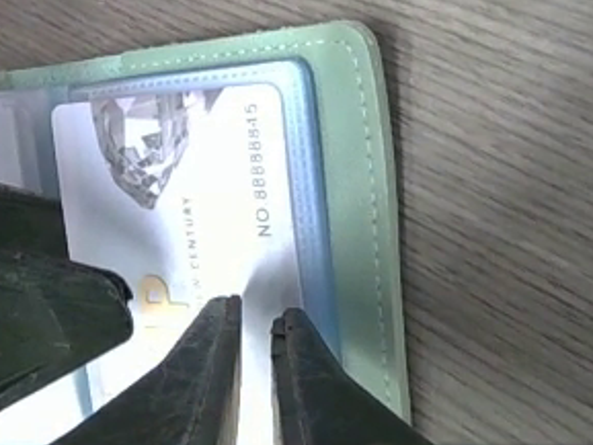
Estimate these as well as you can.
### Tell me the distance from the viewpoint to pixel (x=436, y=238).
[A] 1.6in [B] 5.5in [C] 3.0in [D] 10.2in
B

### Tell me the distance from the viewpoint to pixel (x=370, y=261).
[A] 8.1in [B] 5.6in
B

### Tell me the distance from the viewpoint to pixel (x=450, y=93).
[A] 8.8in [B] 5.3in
B

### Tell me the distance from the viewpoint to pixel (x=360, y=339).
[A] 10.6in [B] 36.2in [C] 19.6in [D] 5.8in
D

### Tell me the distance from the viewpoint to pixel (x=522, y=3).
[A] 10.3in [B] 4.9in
B

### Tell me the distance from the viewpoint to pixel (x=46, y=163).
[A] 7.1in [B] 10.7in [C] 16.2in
A

